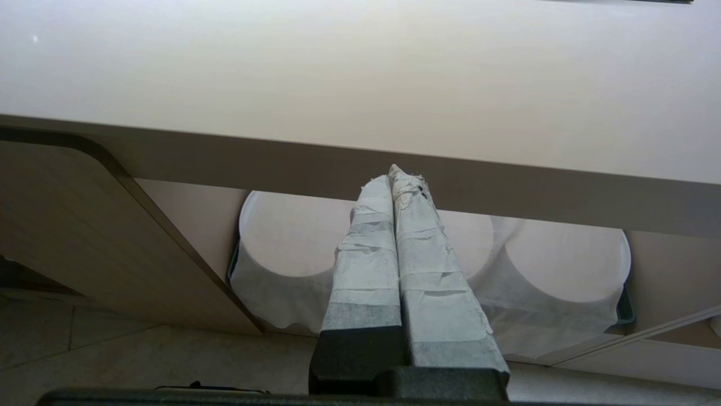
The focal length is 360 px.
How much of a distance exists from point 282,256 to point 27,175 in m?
0.389

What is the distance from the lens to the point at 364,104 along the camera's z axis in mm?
313

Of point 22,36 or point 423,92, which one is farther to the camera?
point 22,36

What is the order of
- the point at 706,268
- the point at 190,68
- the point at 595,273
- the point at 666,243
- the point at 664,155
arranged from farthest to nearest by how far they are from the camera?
the point at 595,273
the point at 666,243
the point at 706,268
the point at 190,68
the point at 664,155

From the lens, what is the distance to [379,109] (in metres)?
0.311

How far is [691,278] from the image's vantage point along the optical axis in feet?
1.847

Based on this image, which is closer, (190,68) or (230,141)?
(230,141)

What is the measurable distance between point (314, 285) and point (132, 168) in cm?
38.4

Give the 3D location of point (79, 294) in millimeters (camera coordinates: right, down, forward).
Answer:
(-801, 251, 1004)

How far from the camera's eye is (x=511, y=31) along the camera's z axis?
37.5cm

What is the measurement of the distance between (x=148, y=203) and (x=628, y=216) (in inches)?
20.85

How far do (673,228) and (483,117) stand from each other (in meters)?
0.233

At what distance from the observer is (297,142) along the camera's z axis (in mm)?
291

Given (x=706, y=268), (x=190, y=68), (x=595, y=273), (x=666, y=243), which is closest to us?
(x=190, y=68)

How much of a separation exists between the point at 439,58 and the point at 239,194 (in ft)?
1.653

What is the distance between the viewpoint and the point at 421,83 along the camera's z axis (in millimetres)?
330

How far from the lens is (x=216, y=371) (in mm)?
1007

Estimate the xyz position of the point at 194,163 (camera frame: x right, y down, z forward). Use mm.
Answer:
(-158, -41, 340)

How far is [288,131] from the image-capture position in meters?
0.295

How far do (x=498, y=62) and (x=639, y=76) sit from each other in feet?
0.459

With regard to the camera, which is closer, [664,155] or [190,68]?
[664,155]

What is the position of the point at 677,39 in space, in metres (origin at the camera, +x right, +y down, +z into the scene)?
(0.342, -0.179, 0.376)

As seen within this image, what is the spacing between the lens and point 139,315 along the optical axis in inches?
38.91
